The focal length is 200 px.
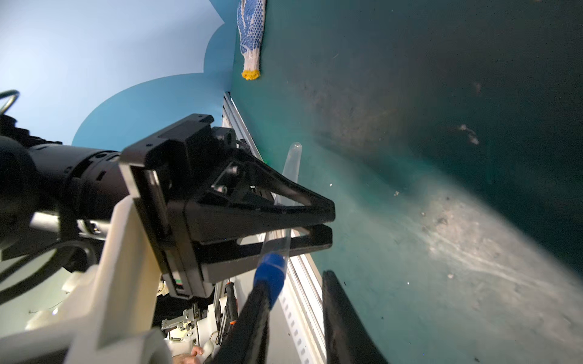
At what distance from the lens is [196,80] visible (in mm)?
528

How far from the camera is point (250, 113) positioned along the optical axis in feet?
1.36

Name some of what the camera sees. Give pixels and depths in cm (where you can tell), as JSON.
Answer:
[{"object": "clear test tube", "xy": [291, 163]}, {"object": "blue stopper", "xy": [271, 268], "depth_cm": 9.2}]

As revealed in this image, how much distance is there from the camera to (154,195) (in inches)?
3.71

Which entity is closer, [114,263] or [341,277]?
[114,263]

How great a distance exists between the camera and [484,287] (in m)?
0.11

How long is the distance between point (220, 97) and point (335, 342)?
59.9 centimetres

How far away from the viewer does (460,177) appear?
0.12 meters

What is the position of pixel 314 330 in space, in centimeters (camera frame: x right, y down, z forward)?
(2.8, 18.7, 25.5)

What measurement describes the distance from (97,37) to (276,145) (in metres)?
0.45

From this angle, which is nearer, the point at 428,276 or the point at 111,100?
the point at 428,276

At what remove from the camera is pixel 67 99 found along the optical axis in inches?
18.11

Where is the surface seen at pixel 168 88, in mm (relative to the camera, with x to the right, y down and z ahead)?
(-313, -193, 518)

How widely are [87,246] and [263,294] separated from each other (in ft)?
0.41

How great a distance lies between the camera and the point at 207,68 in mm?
522

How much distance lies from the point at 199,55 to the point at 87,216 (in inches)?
19.32

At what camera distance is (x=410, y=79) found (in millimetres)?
140

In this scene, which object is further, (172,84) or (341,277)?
(172,84)
